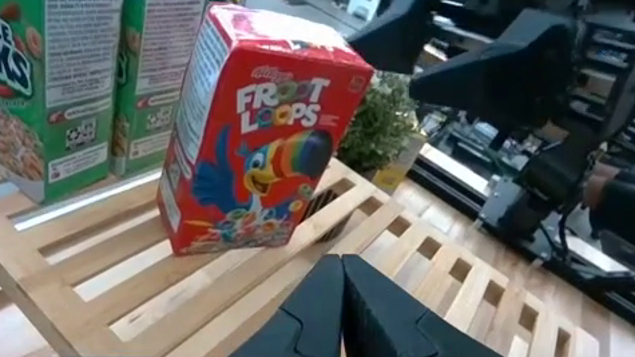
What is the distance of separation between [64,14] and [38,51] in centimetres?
1.9

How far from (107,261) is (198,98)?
3.72 inches

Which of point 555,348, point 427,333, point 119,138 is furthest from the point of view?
point 555,348

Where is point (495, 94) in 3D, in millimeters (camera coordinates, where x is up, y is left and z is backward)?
(44, -93, -231)

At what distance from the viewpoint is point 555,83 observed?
0.745ft

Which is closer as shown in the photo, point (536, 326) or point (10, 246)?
point (10, 246)

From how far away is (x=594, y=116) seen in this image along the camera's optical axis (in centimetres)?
23.1

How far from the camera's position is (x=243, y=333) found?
207 mm

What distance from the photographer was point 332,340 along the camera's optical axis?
0.206 ft

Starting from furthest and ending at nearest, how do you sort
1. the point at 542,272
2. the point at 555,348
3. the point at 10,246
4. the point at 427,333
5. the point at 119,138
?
the point at 542,272 → the point at 555,348 → the point at 119,138 → the point at 10,246 → the point at 427,333

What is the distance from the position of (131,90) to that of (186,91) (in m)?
0.04

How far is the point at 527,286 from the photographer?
2.106 feet

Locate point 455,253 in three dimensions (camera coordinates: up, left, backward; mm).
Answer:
(-57, -104, -328)

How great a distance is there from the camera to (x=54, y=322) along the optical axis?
0.18 meters

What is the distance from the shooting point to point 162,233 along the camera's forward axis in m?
0.24

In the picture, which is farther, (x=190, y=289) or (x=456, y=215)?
(x=456, y=215)

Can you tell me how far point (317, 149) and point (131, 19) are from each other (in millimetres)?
106

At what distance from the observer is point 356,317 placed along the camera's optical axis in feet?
0.27

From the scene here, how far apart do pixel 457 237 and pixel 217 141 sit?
0.57 m

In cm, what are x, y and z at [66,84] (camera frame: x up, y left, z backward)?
(4.2, 11.2, -19.1)

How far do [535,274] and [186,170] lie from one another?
0.64 meters

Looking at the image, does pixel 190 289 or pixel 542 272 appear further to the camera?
pixel 542 272

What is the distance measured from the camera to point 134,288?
20.3 centimetres
